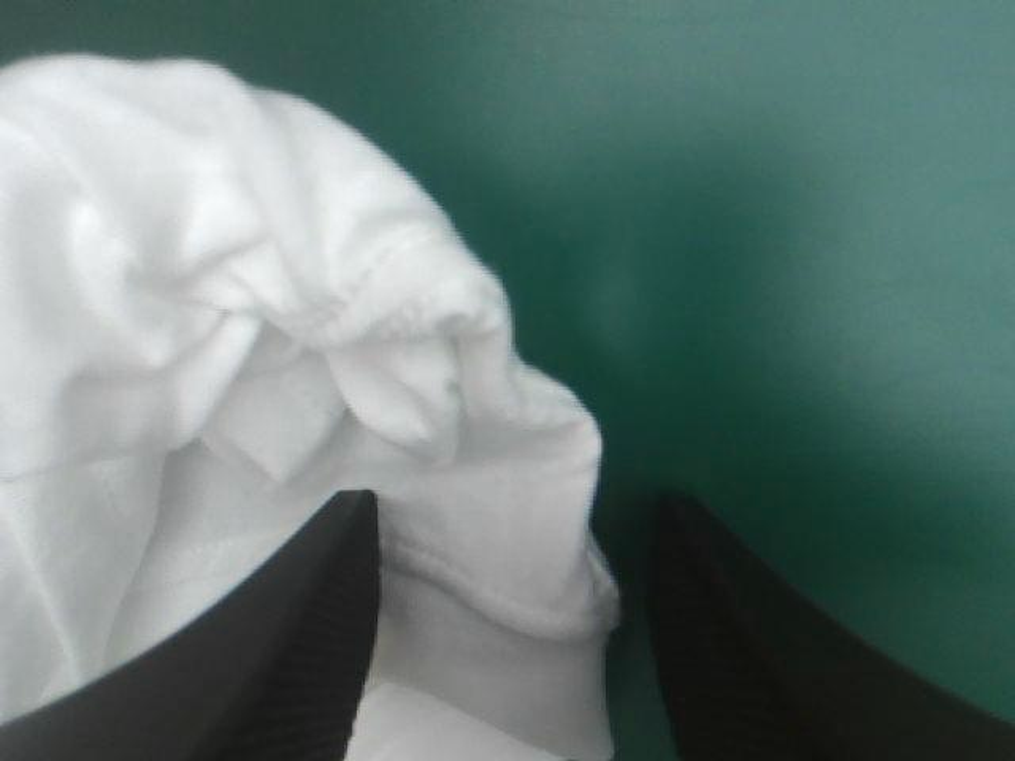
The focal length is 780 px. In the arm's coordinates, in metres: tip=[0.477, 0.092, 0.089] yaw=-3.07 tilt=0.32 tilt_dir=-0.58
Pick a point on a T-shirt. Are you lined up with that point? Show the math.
T-shirt: at (478, 525)
Spot straight below the gripper: (514, 549)
Offset right in the picture: about -0.005 m
Offset up in the picture: about 0.005 m
Picture right, in the arm's axes = (cos(yaw), sin(yaw)) = (cos(-3.07), sin(-3.07)) = (-0.997, -0.072)
Picture up, in the arm's axes = (-sin(yaw), cos(yaw)) = (0.072, -0.997)
Move = offset right * picture right + offset up * picture up = -0.005 * (-0.997, -0.072) + 0.005 * (0.072, -0.997) = (0.005, -0.005) m
New position = tip + move = (0.477, 0.092) + (0.005, -0.005) = (0.482, 0.087) m
Length of the move = sqrt(0.005^2 + (-0.005)^2) = 0.007 m
Lined up (within 0.02 m)? 0.007 < 0.02, so yes
